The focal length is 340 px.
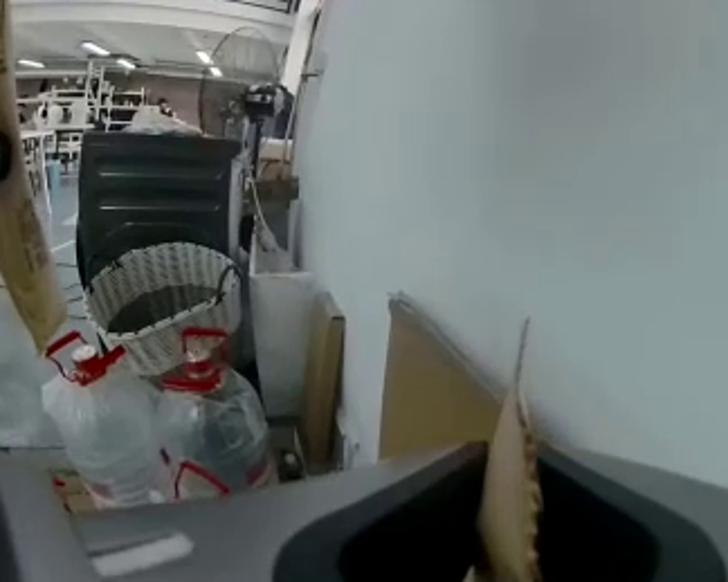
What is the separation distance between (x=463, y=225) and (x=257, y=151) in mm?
1918

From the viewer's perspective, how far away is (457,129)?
38.1cm

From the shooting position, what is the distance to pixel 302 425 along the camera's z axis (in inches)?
44.24

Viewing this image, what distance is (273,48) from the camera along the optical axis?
4950 mm

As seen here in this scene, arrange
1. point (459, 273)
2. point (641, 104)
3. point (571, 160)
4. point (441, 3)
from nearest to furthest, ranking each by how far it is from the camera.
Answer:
point (641, 104)
point (571, 160)
point (459, 273)
point (441, 3)

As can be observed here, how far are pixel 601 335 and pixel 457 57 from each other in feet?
1.29

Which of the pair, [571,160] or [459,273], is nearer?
[571,160]

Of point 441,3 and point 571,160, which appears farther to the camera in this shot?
point 441,3

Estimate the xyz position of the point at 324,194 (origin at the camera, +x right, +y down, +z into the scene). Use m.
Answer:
(-0.137, -0.311, 1.146)

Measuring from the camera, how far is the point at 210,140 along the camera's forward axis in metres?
1.02

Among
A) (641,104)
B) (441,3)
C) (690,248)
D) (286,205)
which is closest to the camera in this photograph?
(690,248)

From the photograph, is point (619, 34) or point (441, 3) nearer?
point (619, 34)

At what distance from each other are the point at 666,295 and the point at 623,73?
0.555ft

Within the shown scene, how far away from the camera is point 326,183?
1.12 meters

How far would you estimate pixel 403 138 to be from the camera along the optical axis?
535mm

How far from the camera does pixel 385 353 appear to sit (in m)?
0.62

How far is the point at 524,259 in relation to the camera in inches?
10.88

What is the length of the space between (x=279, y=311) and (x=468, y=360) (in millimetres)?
794

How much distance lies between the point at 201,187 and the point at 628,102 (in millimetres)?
1133

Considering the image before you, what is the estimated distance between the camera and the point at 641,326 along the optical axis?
17.0 centimetres

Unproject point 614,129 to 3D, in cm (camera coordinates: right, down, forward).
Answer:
(16.9, -12.0, 18.1)

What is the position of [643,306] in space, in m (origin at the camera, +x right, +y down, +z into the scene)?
(0.176, 0.012, 0.168)

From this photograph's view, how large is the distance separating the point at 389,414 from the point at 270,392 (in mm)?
704
